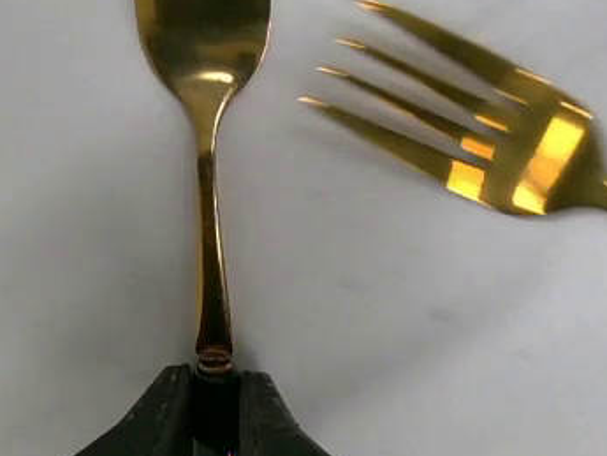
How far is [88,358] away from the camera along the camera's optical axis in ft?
0.477

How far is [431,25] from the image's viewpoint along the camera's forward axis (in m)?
0.128

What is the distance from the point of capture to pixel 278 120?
0.132 meters

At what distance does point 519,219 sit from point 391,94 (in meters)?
0.035

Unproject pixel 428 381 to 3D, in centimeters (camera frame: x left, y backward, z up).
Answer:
(-2.7, -14.8, -3.3)

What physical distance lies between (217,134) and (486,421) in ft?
0.278

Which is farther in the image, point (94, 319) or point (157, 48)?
point (94, 319)

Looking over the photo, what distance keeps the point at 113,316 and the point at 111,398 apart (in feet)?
0.067

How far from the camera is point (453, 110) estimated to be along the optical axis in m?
0.132

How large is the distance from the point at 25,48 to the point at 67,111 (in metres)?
0.013

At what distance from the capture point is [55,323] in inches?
5.63

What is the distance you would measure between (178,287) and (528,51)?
0.079 m

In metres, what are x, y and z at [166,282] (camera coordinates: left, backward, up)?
(0.029, -0.141, -0.011)

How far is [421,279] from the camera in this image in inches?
5.57

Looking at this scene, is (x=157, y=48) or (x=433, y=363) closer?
(x=157, y=48)

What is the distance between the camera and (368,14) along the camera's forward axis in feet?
0.419

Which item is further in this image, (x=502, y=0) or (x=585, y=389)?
(x=585, y=389)

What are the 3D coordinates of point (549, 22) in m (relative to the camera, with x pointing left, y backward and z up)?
(-0.043, -0.129, 0.035)

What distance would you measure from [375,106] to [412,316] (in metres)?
0.043

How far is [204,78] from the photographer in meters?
0.120

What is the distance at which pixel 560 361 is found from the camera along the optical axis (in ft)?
0.482
